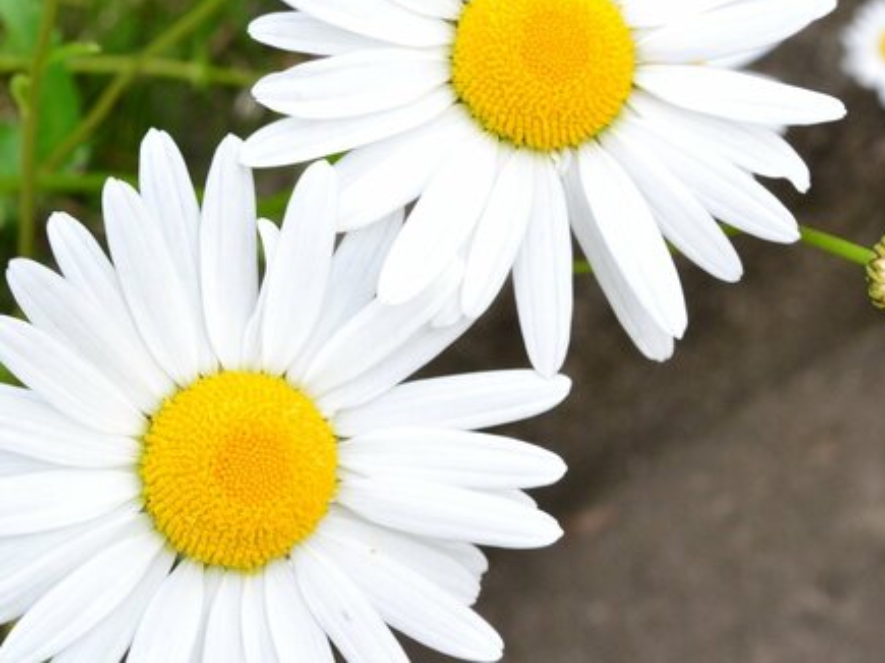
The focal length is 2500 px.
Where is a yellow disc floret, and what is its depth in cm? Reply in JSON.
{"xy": [239, 470], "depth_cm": 27.4}
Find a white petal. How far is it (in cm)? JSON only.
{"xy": [458, 403], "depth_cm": 28.2}
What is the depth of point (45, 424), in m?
0.274
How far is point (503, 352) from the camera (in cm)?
39.6
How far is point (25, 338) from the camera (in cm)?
26.5
